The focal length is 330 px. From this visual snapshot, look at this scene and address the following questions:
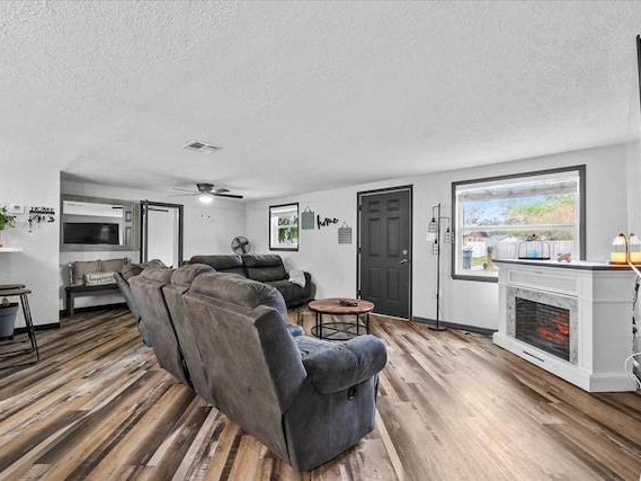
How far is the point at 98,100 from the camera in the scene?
7.88 feet

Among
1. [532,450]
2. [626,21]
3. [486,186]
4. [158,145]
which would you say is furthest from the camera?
[486,186]

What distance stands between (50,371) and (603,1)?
468 centimetres

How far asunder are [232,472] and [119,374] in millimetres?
1876

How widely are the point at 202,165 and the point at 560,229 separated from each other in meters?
4.50

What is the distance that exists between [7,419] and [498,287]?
4.73 metres

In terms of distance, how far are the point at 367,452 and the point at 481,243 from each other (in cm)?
350

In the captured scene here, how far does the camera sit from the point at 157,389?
2.75 metres

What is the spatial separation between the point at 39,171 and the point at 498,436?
5.97 meters

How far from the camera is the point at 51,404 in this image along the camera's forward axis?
8.07 feet

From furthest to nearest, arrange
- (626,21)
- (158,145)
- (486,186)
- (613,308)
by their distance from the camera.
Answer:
(486,186)
(158,145)
(613,308)
(626,21)

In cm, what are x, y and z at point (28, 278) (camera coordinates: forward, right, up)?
(447, -394, -52)

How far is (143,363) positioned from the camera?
332 cm

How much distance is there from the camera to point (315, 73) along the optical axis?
6.70 feet

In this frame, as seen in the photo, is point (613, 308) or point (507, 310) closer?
point (613, 308)

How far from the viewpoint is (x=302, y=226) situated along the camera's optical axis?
7.03 meters

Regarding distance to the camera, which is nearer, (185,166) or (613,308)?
(613,308)

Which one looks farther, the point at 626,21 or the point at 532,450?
the point at 532,450

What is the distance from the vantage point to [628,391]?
274 cm

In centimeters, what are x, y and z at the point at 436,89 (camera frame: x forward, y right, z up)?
(225, 78, 102)

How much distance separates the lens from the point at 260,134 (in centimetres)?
319

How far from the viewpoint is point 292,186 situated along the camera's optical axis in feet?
19.8

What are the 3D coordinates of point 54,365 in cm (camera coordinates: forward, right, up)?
(324, -260, -122)
